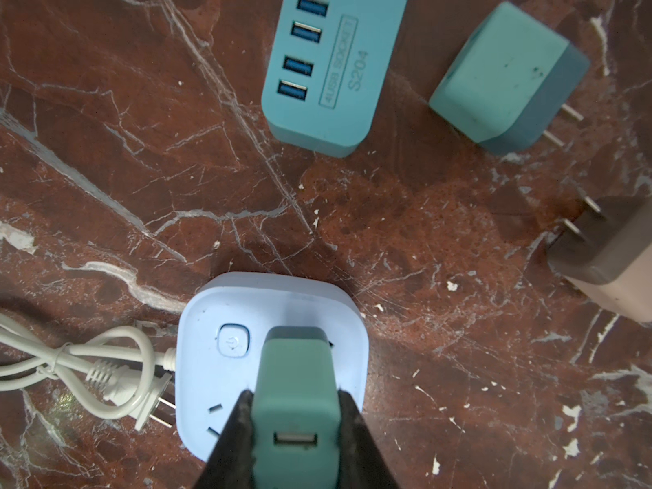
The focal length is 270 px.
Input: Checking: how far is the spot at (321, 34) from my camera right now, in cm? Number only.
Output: 11.6
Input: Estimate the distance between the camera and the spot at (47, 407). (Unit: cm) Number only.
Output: 16.2
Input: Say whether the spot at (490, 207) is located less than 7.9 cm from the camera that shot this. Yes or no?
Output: no
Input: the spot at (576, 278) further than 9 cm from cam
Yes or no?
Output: yes
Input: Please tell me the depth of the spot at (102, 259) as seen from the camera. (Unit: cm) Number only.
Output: 15.1
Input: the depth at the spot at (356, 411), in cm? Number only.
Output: 8.2
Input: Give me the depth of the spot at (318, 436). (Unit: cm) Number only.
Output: 7.7
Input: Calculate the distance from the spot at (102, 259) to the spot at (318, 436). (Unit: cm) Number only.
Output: 15.7
